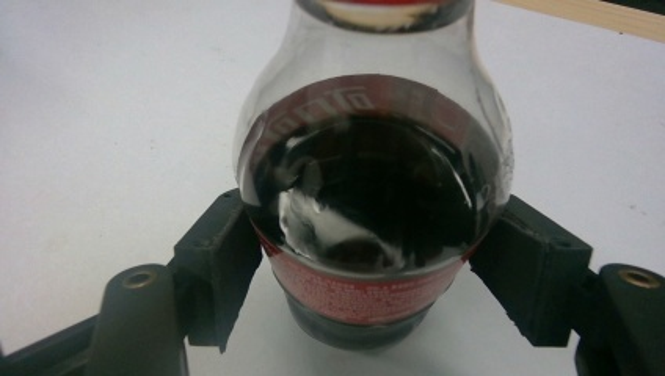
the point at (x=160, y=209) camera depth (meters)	0.187
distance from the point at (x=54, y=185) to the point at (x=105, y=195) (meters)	0.036
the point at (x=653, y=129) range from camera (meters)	0.199
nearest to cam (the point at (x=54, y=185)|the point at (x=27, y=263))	point at (x=27, y=263)
